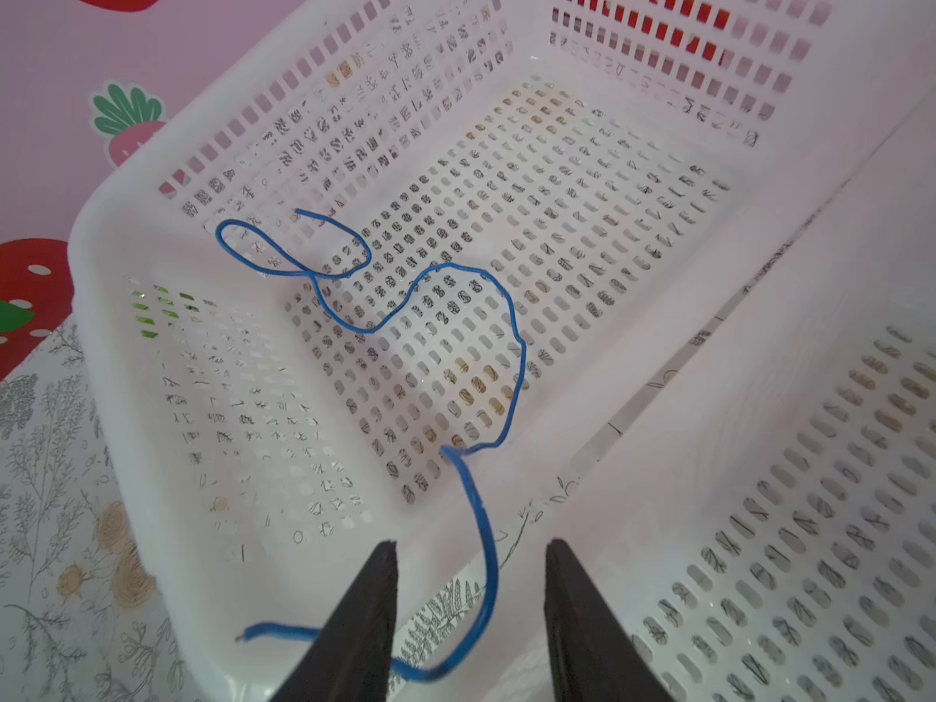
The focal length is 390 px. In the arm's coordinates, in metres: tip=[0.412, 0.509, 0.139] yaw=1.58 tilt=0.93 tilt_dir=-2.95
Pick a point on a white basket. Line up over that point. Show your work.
White basket: pixel (603, 150)
Where the gripper would land: (475, 563)
Offset right in the picture ≈ 0.070 m
Offset up in the picture ≈ 0.224 m
Picture right, in the arm's axes = (cos(yaw), sin(yaw)) = (cos(1.58), sin(1.58)) = (-0.009, 1.000)
Picture up, in the arm's axes = (-sin(yaw), cos(yaw)) = (-1.000, -0.009)
Move = offset right · picture right + offset up · picture up = 0.070 · (-0.009, 1.000) + 0.224 · (-1.000, -0.009) = (-0.225, 0.068) m
Target = tip + move = (0.412, 0.509) + (-0.225, 0.068) = (0.187, 0.577) m
Distance to move = √((-0.225)² + 0.068²) = 0.235 m
Lined up before the move (within 0.02 m)? 0.235 ≥ 0.02, so no
